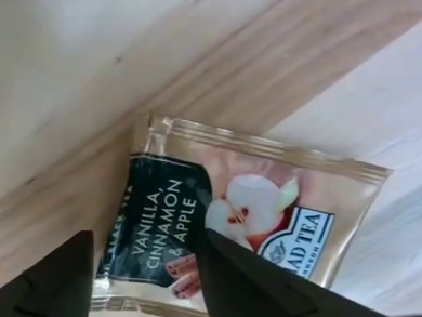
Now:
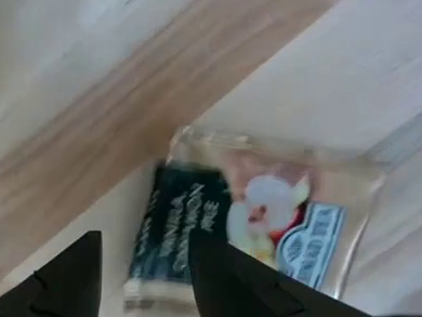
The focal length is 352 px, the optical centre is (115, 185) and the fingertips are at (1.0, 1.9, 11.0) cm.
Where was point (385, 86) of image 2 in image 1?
out of view
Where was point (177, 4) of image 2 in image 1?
[260, 0]
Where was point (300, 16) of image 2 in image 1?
[396, 22]
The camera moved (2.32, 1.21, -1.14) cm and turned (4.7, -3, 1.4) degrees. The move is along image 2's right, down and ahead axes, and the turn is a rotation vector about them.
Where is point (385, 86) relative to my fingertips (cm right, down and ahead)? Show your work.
Same point in image 1: out of view, so can't triangulate
Depth ≈ 10.4 cm
Right of the camera = (x − centre x) × depth / focal length = (385 − 115) × 10.4 / 352 = 8.0 cm
Down from the camera = (y − centre y) × depth / focal length = (86 − 185) × 10.4 / 352 = -2.9 cm
From the fingertips = (right, down, depth) − fingertips = (8.0, -2.9, 10.4) − (1.0, 1.9, 11.0) = (7.0, -4.8, -0.6) cm
Between the fingers? no
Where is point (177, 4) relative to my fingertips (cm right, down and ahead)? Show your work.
Same point in image 1: (260, 0)
Lens distortion: small
Without the rotation = (260, 0) rotated by (-4.7, 3, -1.4) degrees = (272, 28)
Parallax in x = 272 − 177 = 95 px
Pixels from centre = 272 − 115 = 157 px
Depth = (focal length × move right − pixels from centre × move ahead) / parallax = (352 × 2.32 − 157 × (-1.14)) / 95 = (816.64 − (-178.98)) / 95 = 995.62 / 95 = 10.5 cm
Right of the camera = (x − centre x) × depth / focal length = (177 − 115) × 10.5 / 352 = 1.8 cm
Down from the camera = (y − centre y) × depth / focal length = (4 − 185) × 10.5 / 352 = -5.4 cm
From the fingertips = (right, down, depth) − fingertips = (1.8, -5.4, 10.5) − (1.0, 1.9, 11.0) = (0.8, -7.3, -0.5) cm
Between the fingers? no
